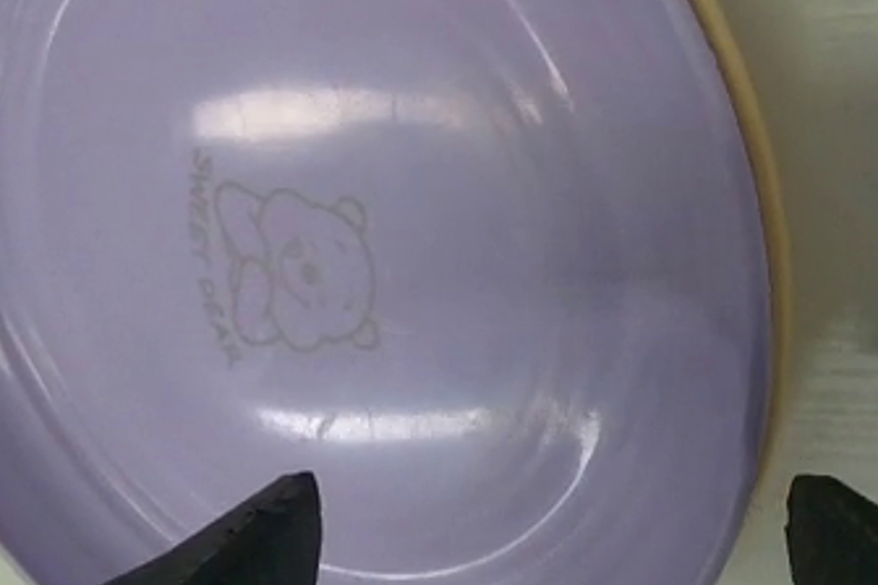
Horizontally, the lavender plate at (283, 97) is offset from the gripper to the left.
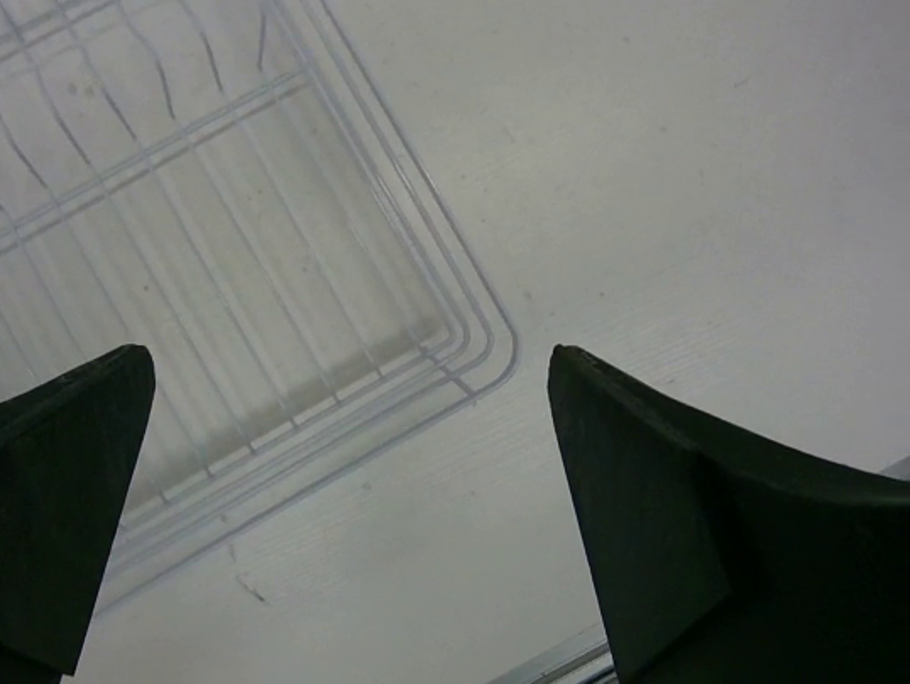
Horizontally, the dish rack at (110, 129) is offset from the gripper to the left.
